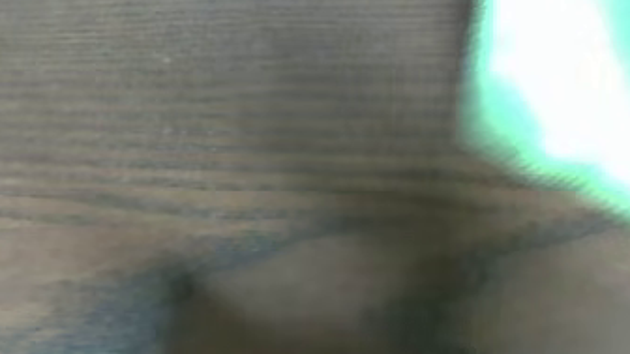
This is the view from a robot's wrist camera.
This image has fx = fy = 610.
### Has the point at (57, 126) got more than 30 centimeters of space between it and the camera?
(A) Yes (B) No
(B)

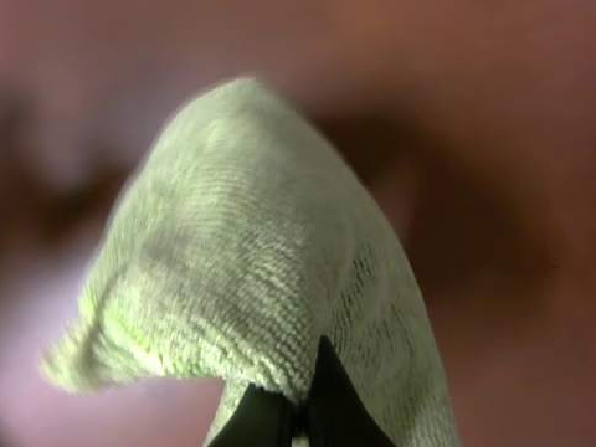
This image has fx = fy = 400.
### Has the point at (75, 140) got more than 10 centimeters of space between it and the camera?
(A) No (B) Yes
(B)

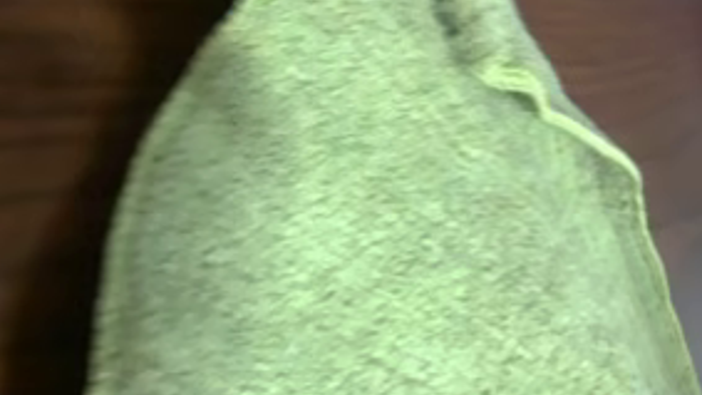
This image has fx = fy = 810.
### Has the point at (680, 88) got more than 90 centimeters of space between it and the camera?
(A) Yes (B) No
(B)

